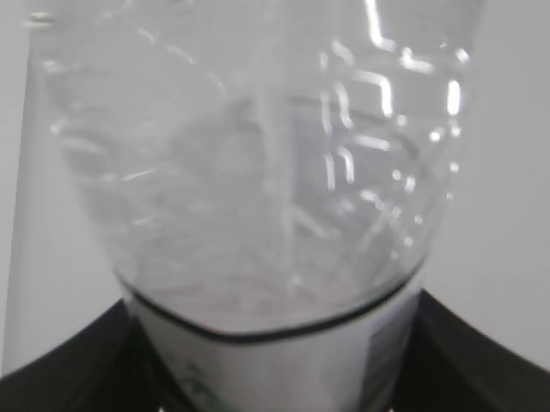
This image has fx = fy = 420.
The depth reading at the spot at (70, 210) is 21 inches.
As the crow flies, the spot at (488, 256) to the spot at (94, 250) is 17 inches.
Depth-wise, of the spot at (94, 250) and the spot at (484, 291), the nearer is the spot at (484, 291).
